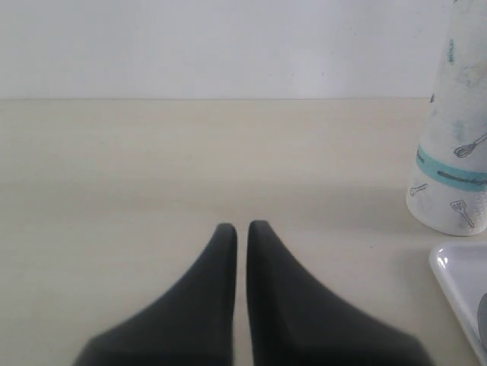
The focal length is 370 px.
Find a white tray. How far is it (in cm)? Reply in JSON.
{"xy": [459, 263], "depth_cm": 34.6}
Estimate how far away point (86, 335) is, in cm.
29.5
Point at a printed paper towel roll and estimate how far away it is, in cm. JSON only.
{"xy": [447, 194], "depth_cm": 36.1}
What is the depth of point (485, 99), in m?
0.303
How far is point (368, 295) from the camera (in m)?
0.322
